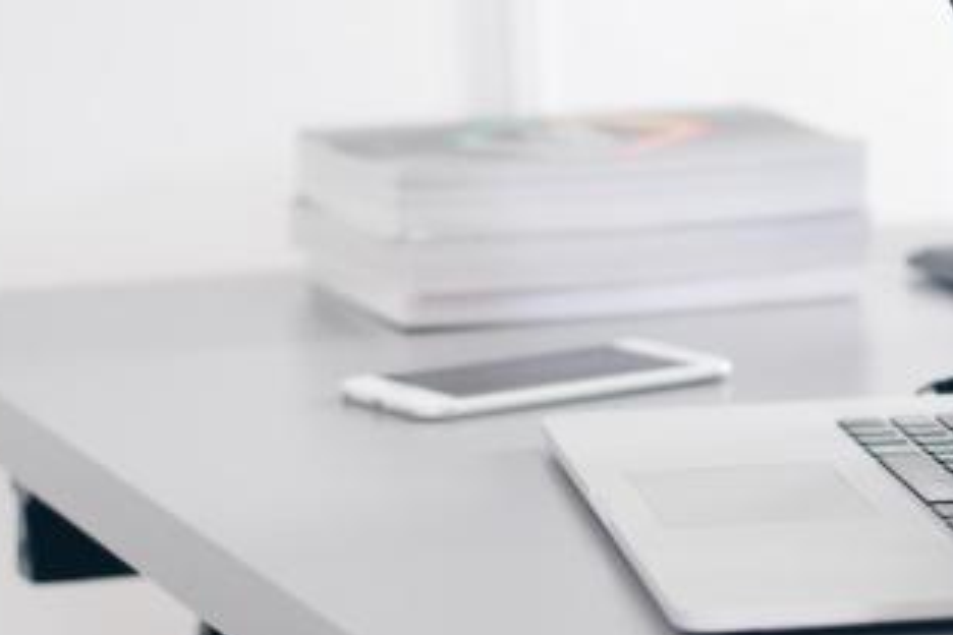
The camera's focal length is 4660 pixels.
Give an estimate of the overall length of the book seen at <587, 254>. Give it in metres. It's about 0.23m long.
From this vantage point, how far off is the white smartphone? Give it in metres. The white smartphone sits about 1.76m away.
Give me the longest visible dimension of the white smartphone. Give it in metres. My estimate is 0.15m.
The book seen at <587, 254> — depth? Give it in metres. 1.96m from the camera.
